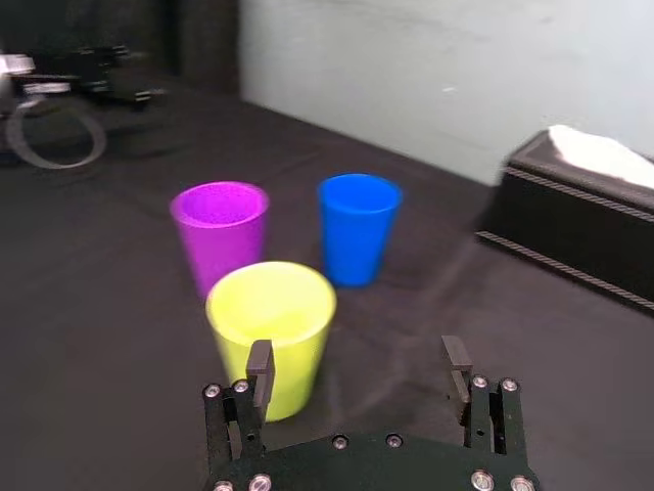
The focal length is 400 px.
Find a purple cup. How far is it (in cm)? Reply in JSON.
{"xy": [219, 217], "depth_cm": 32.9}
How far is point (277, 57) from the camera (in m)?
1.02
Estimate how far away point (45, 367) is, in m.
0.26
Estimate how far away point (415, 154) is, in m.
0.89
